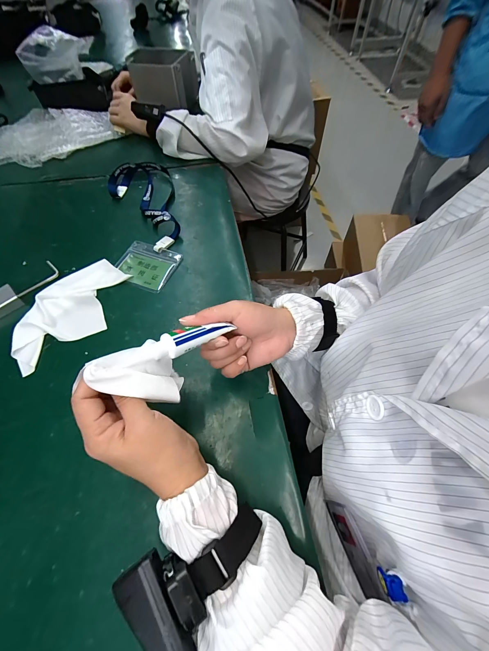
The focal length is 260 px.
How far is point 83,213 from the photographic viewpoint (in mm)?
515

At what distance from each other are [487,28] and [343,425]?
1105mm

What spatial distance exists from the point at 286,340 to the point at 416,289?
131 mm

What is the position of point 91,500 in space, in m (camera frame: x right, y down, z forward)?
(-0.163, 0.187, 0.282)

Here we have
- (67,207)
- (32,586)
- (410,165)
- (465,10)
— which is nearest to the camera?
(32,586)

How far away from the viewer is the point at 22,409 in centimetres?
32.9

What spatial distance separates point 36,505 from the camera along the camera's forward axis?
0.279 metres

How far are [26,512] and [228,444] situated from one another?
0.218 meters

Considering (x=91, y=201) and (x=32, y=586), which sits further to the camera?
(x=91, y=201)

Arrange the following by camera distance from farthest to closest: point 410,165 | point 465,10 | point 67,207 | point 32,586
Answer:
1. point 410,165
2. point 465,10
3. point 67,207
4. point 32,586

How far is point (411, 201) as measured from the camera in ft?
3.725

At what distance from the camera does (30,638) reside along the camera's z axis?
0.762 ft

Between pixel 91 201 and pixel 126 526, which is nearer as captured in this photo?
pixel 126 526

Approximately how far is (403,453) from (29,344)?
17.71 inches

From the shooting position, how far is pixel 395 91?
2.028m

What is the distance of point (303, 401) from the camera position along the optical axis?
470 mm

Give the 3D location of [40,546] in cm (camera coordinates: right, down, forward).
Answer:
(-20.2, 22.0, 26.3)

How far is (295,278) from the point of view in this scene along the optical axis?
3.371 ft

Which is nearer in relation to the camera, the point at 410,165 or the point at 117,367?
the point at 117,367

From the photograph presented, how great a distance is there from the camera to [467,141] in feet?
2.817

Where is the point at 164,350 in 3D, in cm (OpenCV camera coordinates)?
(-7.2, 2.2, 23.8)

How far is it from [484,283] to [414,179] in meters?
1.112
